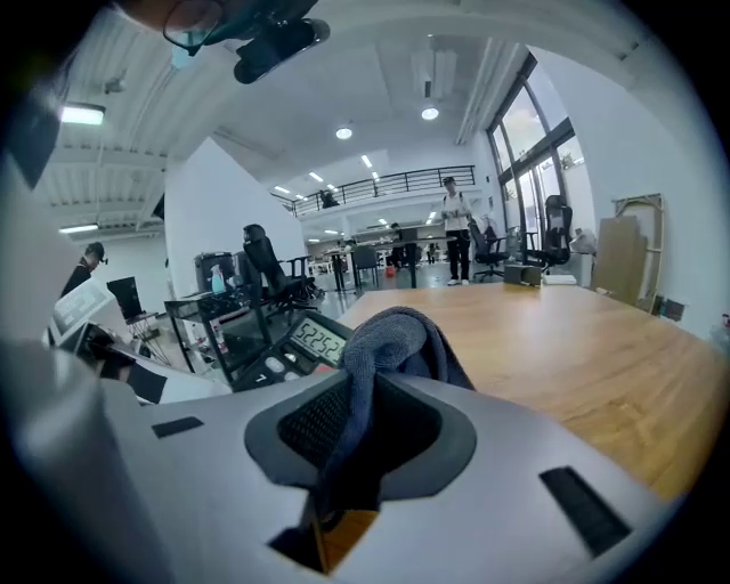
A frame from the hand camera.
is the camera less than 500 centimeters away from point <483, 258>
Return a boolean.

True

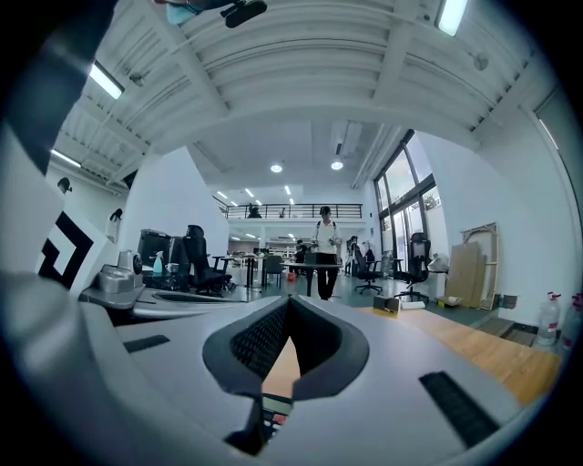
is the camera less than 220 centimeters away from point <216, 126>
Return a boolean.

True

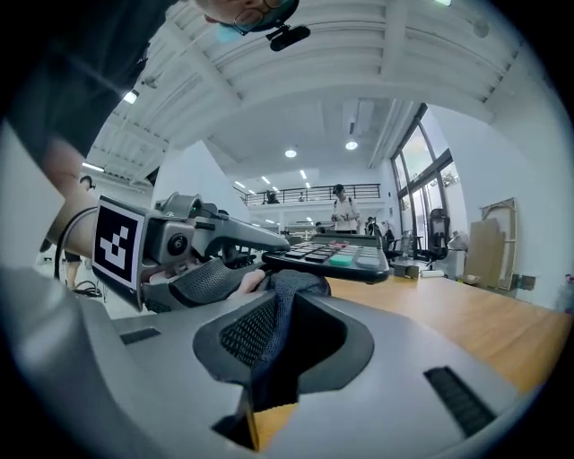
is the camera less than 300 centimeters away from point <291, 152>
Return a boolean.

False

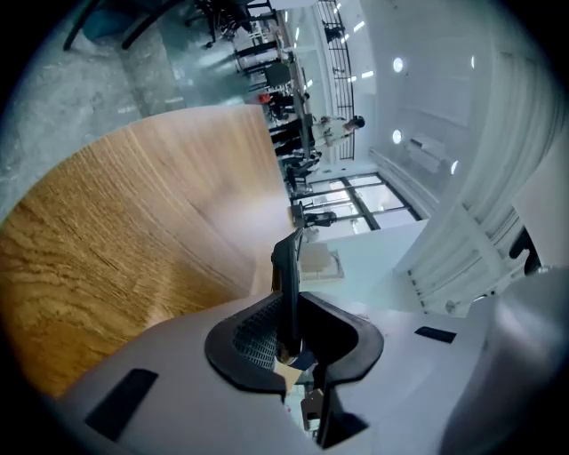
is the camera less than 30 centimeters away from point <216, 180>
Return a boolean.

True

